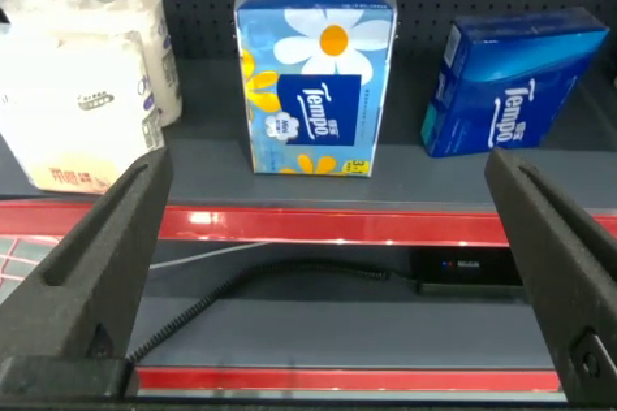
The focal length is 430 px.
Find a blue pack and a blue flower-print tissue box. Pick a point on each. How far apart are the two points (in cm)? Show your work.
Blue pack: pixel (517, 57), depth ≈ 41.5 cm
Blue flower-print tissue box: pixel (314, 18), depth ≈ 35.2 cm
Difference across the image ≈ 19.9 cm
Depth difference = 41.5 - 35.2 = 6.3 cm
Straight-line distance = sqrt(difference across the image^2 + depth difference^2) = sqrt(19.9^2 + 6.3^2) = 20.9 cm
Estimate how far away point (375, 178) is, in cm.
48.5
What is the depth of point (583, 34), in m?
0.412
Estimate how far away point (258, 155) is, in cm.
46.5
